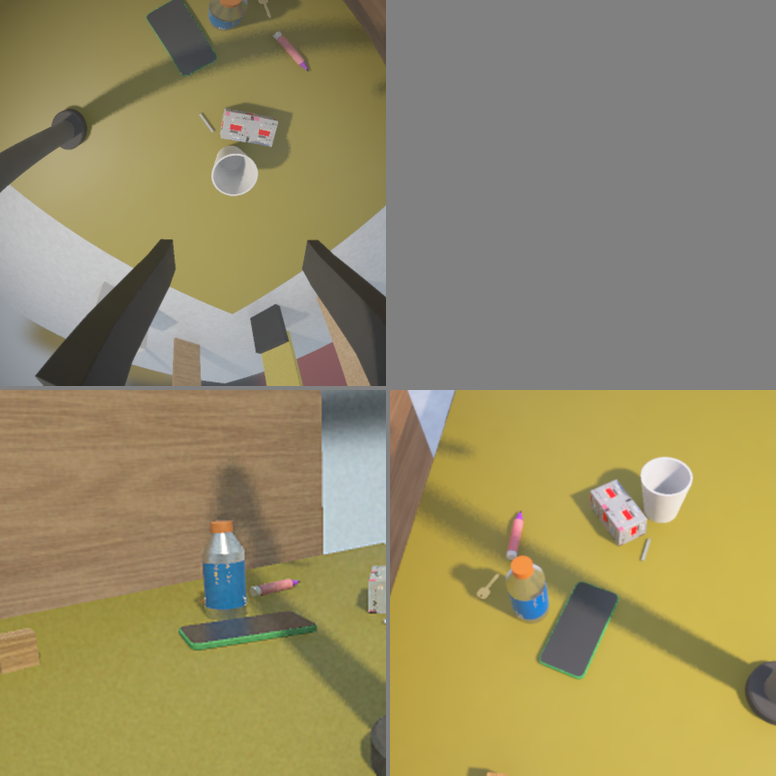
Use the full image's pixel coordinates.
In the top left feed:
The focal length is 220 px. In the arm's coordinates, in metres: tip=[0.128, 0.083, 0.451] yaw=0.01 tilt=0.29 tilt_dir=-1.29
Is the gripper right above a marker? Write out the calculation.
Marker: pixel (290, 49)
Spot straight below the gripper: (216, 123)
Error right in the picture ≈ 0.135 m
Error up in the picture ≈ 0.160 m
Picture right, in the arm's axes = (cos(yaw), sin(yaw)) = (cos(0.01), sin(0.01)) = (1.000, 0.010)
Picture up, in the arm's axes = (-sin(yaw), cos(yaw)) = (-0.010, 1.000)
Move = error right · picture right + error up · picture up = 0.135 · (1.000, 0.010) + 0.160 · (-0.010, 1.000) = (0.133, 0.161) m
Goal = tip + move = (0.128, 0.083) + (0.133, 0.161) = (0.261, 0.244) m
Distance to move = √(0.133² + 0.161²) = 0.209 m
Lined up (within 0.02 m)? 0.209 ≥ 0.02, so no
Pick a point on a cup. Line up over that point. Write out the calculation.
Cup: pixel (233, 172)
Spot straight below the gripper: (216, 123)
Error right in the picture ≈ 0.036 m
Error up in the picture ≈ -0.102 m
Picture right, in the arm's axes = (cos(yaw), sin(yaw)) = (cos(0.01), sin(0.01)) = (1.000, 0.010)
Picture up, in the arm's axes = (-sin(yaw), cos(yaw)) = (-0.010, 1.000)
Move = error right · picture right + error up · picture up = 0.036 · (1.000, 0.010) + (-0.102) · (-0.010, 1.000) = (0.037, -0.102) m
Goal = tip + move = (0.128, 0.083) + (0.037, -0.102) = (0.165, -0.019) m
Distance to move = √(0.037² + (-0.102)²) = 0.109 m
Already lined up (within 0.02 m)? 0.109 ≥ 0.02, so no
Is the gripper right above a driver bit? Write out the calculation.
Driver bit: pixel (206, 122)
Spot straight below the gripper: (216, 123)
Error right in the picture ≈ -0.019 m
Error up in the picture ≈ 0.004 m
Picture right, in the arm's axes = (cos(yaw), sin(yaw)) = (cos(0.01), sin(0.01)) = (1.000, 0.010)
Picture up, in the arm's axes = (-sin(yaw), cos(yaw)) = (-0.010, 1.000)
Move = error right · picture right + error up · picture up = -0.019 · (1.000, 0.010) + 0.004 · (-0.010, 1.000) = (-0.019, 0.004) m
Goal = tip + move = (0.128, 0.083) + (-0.019, 0.004) = (0.109, 0.087) m
Distance to move = √((-0.019)² + 0.004²) = 0.019 m
Lined up (within 0.02 m)? 0.019 < 0.02, so yes
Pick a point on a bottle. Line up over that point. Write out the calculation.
Bottle: pixel (226, 13)
Spot straight below the gripper: (216, 123)
Error right in the picture ≈ 0.009 m
Error up in the picture ≈ 0.196 m
Picture right, in the arm's axes = (cos(yaw), sin(yaw)) = (cos(0.01), sin(0.01)) = (1.000, 0.010)
Picture up, in the arm's axes = (-sin(yaw), cos(yaw)) = (-0.010, 1.000)
Move = error right · picture right + error up · picture up = 0.009 · (1.000, 0.010) + 0.196 · (-0.010, 1.000) = (0.007, 0.196) m
Goal = tip + move = (0.128, 0.083) + (0.007, 0.196) = (0.135, 0.279) m
Distance to move = √(0.007² + 0.196²) = 0.196 m
Already lined up (within 0.02 m)? 0.196 ≥ 0.02, so no
